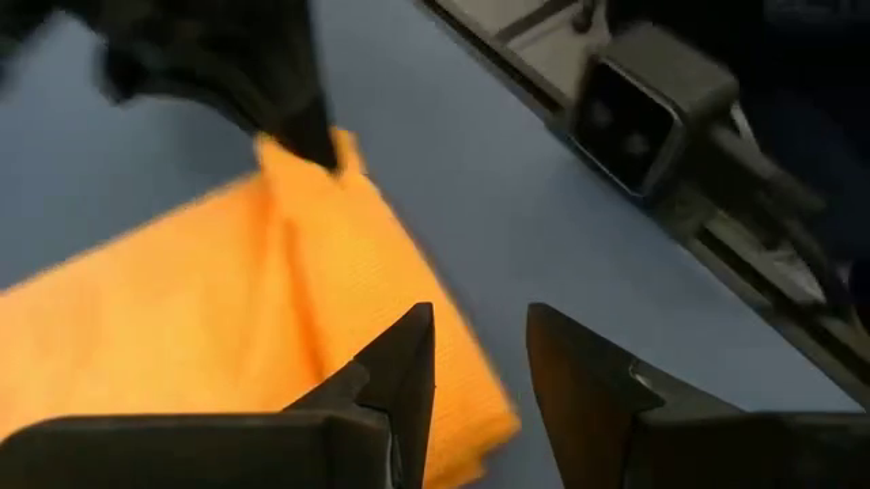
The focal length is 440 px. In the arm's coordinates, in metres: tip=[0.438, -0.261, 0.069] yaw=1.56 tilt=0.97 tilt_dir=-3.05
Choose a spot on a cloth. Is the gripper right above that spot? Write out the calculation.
Cloth: at (188, 351)
Going straight down, the gripper lands at: (487, 366)
Gap right in the image ≈ -0.120 m
Gap up in the image ≈ 0.020 m
Image right, in the arm's axes = (cos(yaw), sin(yaw)) = (cos(1.56), sin(1.56)) = (0.011, 1.000)
Image up, in the arm's axes = (-sin(yaw), cos(yaw)) = (-1.000, 0.011)
Move = gap right × image right + gap up × image up = -0.120 × (0.011, 1.000) + 0.020 × (-1.000, 0.011) = (-0.021, -0.120) m
Target = tip + move = (0.438, -0.261) + (-0.021, -0.120) = (0.417, -0.381) m
Length of the move = √((-0.021)² + (-0.120)²) = 0.122 m
Lined up (within 0.02 m)? 0.122 ≥ 0.02, so no
